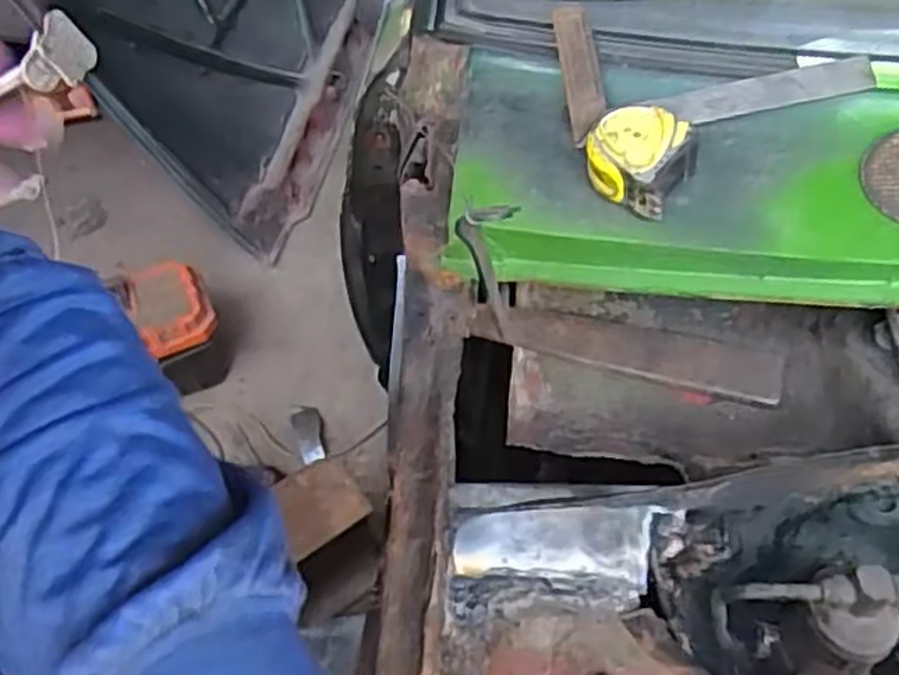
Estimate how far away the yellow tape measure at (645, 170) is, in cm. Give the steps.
Edge pixels: (642, 105), (643, 219)
Physical span ≈ 7.5 cm
Span in the image = √((643 - 642)² + (219 - 105)²) = 114 px
Focal length ≈ 850 px
Distance from the camera = focal length × physical span / span in the image = 850 × 7.5 / 114 = 55.9 cm
